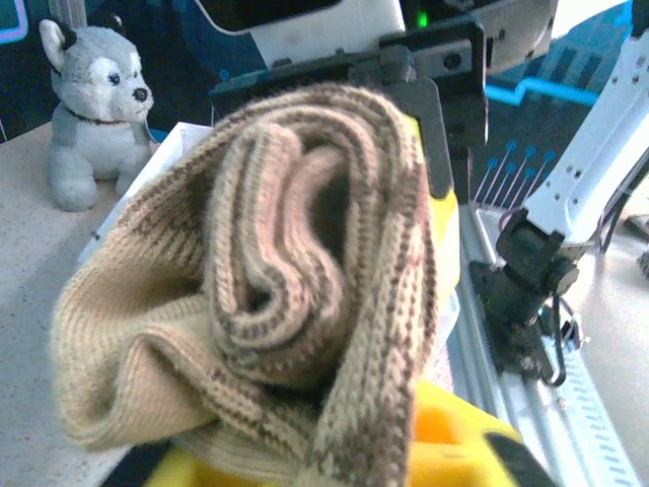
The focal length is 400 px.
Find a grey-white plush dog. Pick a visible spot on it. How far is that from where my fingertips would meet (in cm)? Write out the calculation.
Where the fingertips would meet: at (329, 388), depth ≈ 9.3 cm
Grey-white plush dog: at (92, 100), depth ≈ 46.0 cm
Ahead = object depth - fingertip depth = 46.0 - 9.3 = 36.7 cm
Right of the fingertips ≈ -27.4 cm
Down from the fingertips ≈ -20.1 cm
Total distance = sqrt(ahead^2 + right^2 + down^2) = sqrt(36.7^2 + (-27.4)^2 + (-20.1)^2) = 50.0 cm
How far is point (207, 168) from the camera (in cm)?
6.8
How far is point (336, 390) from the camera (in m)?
0.056
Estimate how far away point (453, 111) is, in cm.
14.1
